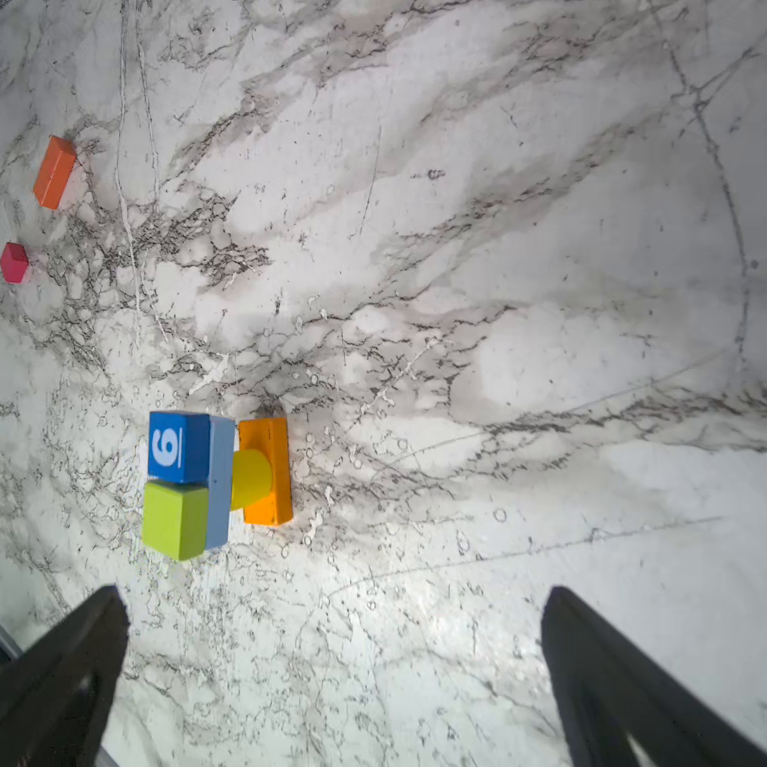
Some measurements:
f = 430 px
If you stood behind the camera looking the way it points, which hand would be on the side of the yellow-green block near 176,504: right or left?
Answer: left
Would cropping away the right half of this picture keep the yellow-green block near 176,504 in view?
Answer: yes
Which side should I shove the yellow cylinder near 253,472 from, left or right, so it slides out of the frame across the closer side edge?
Answer: right
Seen through the back of a slide of this image, which side holds the yellow cylinder near 253,472, left or right?
Answer: right
